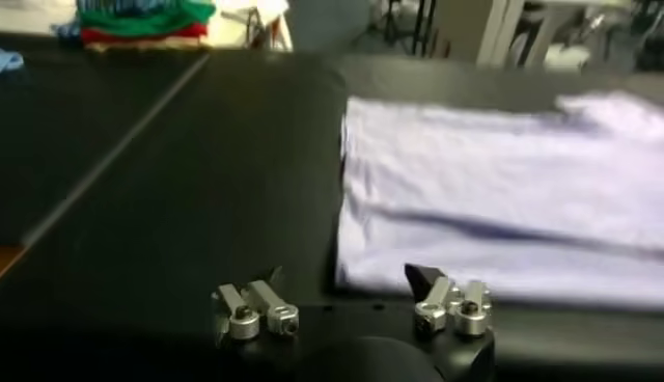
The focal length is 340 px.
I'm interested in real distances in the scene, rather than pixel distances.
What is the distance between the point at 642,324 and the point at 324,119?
1.278ft

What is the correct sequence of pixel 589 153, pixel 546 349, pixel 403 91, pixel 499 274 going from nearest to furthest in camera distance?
pixel 546 349 < pixel 499 274 < pixel 589 153 < pixel 403 91

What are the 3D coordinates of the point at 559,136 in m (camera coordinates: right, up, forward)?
(0.297, 0.073, 0.443)

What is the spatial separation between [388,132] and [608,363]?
31.7cm

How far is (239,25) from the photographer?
0.853 meters

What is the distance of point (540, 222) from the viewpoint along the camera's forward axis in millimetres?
322

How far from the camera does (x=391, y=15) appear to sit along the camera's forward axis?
11.530 ft

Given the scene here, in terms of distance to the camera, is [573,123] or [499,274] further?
[573,123]

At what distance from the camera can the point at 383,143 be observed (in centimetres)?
42.8

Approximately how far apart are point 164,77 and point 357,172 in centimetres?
43.3

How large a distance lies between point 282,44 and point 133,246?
1098 mm

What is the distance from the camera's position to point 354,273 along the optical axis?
284 millimetres

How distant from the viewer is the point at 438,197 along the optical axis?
0.349m

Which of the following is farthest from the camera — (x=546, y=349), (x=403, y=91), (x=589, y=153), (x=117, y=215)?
(x=403, y=91)

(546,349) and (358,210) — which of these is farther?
(358,210)

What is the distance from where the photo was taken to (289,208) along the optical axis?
0.346 meters

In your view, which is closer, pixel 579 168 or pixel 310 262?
pixel 310 262

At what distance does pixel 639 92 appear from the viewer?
0.546m

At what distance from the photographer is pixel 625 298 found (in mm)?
261

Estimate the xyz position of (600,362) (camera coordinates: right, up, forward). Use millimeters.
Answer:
(180, -114, 228)

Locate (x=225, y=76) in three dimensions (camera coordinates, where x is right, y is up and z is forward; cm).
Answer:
(-18.9, 20.5, 60.1)

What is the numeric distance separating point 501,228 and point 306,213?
18.5 cm

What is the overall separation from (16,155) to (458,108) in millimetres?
590
